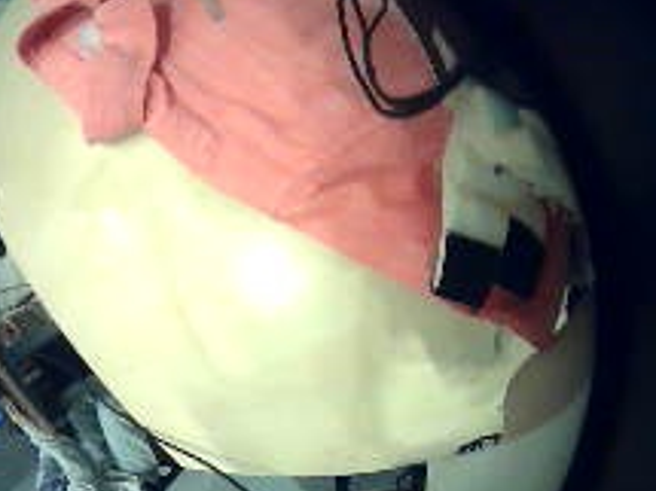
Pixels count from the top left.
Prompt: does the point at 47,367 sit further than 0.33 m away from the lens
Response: yep

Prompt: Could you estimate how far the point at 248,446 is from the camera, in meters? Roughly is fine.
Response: 0.18 m

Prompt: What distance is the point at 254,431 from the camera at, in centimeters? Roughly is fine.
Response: 17 cm

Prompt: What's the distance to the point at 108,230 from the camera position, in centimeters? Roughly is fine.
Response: 12 cm

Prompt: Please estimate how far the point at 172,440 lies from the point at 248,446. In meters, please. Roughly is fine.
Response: 0.13 m

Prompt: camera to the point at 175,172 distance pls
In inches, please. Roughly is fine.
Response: 5 in

